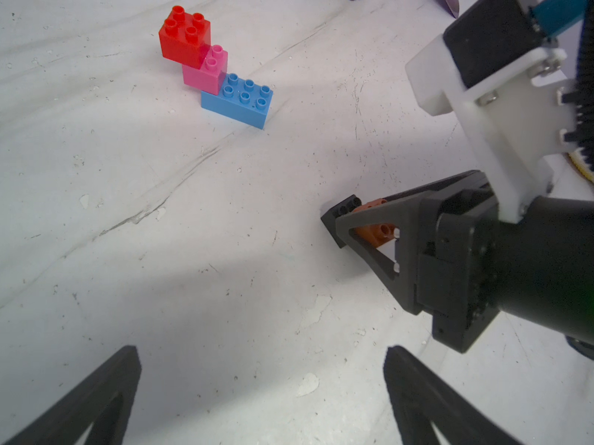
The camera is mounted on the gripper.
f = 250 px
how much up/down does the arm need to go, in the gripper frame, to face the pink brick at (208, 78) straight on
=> Go 9.2 centimetres up.
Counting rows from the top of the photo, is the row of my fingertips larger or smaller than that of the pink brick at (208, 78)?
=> The row number is larger for the fingertips.
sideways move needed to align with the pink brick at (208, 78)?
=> That's 4.9 centimetres to the left.
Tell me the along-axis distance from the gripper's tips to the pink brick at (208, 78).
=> Close to 18.0 centimetres.
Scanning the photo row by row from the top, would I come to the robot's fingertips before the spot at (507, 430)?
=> Yes.
